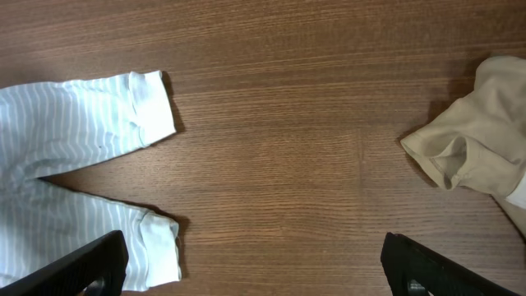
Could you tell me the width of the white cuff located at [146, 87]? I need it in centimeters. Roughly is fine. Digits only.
4

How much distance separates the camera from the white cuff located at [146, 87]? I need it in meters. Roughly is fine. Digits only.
0.27

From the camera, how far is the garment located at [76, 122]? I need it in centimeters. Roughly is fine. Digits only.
28

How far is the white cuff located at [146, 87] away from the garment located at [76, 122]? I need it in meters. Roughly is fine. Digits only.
0.09

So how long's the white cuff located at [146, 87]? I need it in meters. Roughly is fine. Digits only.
0.07

